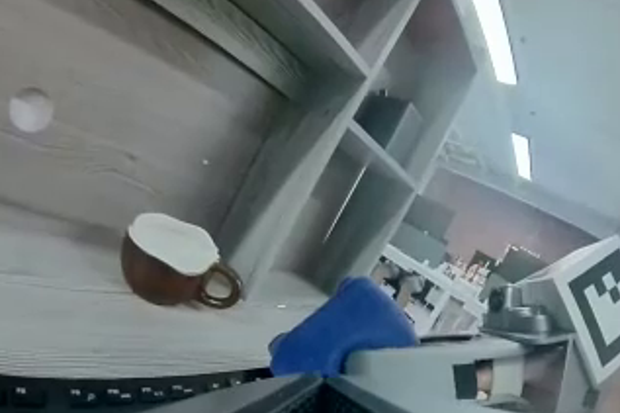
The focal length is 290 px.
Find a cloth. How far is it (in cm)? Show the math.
Location: (356, 318)
Edge pixels: (271, 354), (395, 306)
Size in the image = sqrt((395 - 271)**2 + (354 - 306)**2) = 133 px
Actual size ~ 8.8 cm
Distance = focal length * actual size / size in the image = 290 * 8.8 / 133 = 19.2 cm
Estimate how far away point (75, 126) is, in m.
0.273
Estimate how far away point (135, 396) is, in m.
0.141
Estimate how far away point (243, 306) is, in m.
0.375
